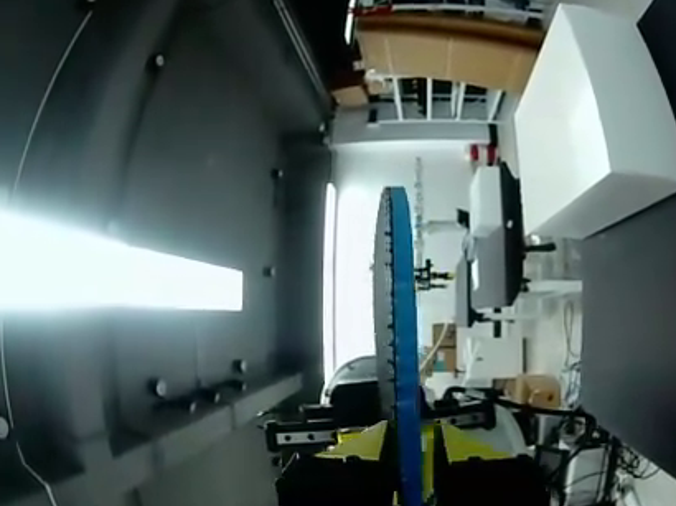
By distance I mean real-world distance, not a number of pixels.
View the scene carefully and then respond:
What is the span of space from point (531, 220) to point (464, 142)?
175.58 inches

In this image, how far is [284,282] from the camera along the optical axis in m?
4.955

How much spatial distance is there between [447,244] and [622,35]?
3876 millimetres

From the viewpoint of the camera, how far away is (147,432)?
210.7cm

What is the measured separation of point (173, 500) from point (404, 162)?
492.5 centimetres

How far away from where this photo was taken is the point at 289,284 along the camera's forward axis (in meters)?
4.938

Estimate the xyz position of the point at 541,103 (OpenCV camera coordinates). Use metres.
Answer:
(0.340, -0.283, 0.504)

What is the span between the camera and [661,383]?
30.7 cm

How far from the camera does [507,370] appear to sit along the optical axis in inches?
128.25

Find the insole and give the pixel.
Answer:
[399,406]

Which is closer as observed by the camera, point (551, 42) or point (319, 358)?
point (551, 42)

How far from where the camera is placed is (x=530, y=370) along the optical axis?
118.71 inches

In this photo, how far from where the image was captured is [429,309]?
164.27 inches

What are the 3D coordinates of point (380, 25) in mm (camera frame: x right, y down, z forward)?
(255, -2143, 2760)

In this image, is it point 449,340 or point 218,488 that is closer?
point 218,488

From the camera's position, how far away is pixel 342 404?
0.210m

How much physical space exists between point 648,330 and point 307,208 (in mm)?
4838

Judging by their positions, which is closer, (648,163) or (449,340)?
(648,163)
